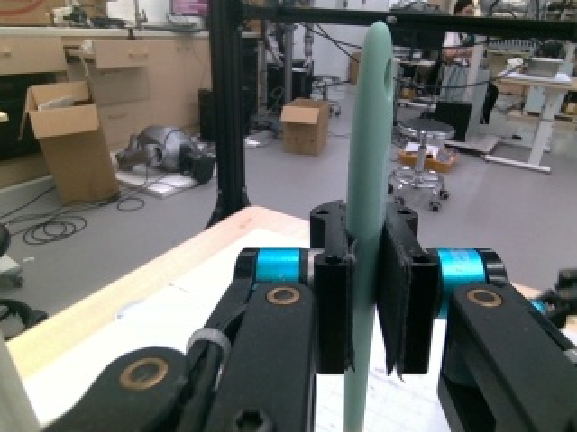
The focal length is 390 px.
Camera-to-point column 128, row 99 range in meters?
~2.71 metres

Camera-to-point column 155, row 155 range in meters?
~2.43 metres

Camera-to-mint-green handle seen at column 370, row 135 range in meters?
~0.09 metres

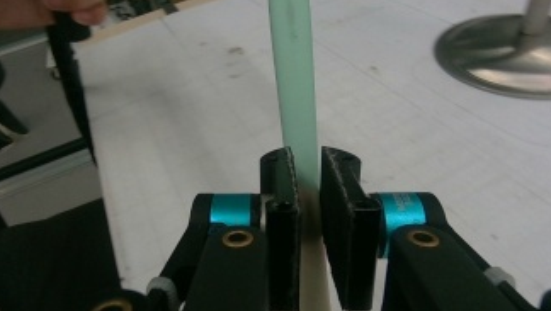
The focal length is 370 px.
Camera-to-point column 441, row 55 range in meters?
~0.35 metres

Camera-to-point column 407, row 153 range in meters?
~0.26 metres

Camera-to-point column 75, row 223 range in meters?
~0.36 metres

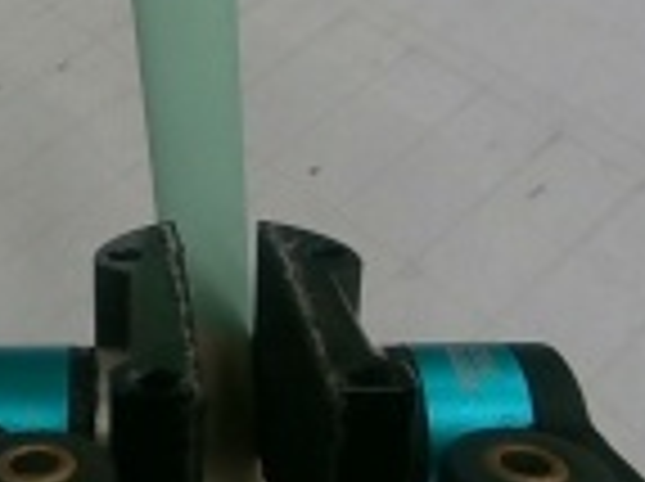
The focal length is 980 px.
Camera-to-point column 290, row 51 range in meters?
~0.23 metres

Camera-to-utensil seen at column 187, row 6 range in meters?
~0.10 metres

Camera-to-point column 155, row 416 range in meters?
~0.07 metres

